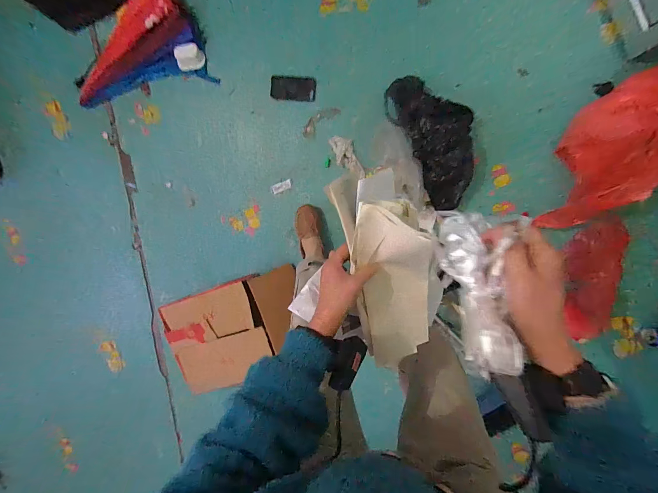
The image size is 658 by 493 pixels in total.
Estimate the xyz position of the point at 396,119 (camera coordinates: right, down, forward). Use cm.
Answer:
(21.0, -39.3, 95.2)

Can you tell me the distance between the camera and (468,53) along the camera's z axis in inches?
38.00

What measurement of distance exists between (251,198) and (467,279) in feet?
3.086

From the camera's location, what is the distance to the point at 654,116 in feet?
2.681

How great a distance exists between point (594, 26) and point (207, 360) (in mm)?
1603

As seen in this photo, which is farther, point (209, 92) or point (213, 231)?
point (213, 231)

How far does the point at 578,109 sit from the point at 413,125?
1.612 ft

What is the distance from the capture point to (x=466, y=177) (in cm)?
94.3

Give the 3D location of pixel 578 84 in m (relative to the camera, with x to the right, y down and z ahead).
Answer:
(0.733, -0.475, 0.902)

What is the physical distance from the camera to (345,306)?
41.9 cm

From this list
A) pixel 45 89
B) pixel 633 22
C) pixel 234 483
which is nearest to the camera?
pixel 234 483

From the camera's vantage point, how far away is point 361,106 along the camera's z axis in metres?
0.990

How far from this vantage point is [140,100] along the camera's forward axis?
41.92 inches

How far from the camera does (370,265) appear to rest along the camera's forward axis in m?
0.443

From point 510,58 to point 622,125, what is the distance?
1.192 feet

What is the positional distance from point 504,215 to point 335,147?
1.984 ft

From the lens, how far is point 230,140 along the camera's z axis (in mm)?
1093

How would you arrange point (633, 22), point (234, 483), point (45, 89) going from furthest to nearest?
1. point (45, 89)
2. point (633, 22)
3. point (234, 483)

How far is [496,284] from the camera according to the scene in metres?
0.303

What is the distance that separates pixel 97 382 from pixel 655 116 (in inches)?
76.49

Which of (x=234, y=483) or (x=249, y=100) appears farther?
(x=249, y=100)

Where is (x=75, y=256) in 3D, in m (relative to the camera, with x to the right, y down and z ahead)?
(-0.825, 0.032, 1.001)

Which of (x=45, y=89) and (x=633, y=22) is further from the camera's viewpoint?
(x=45, y=89)
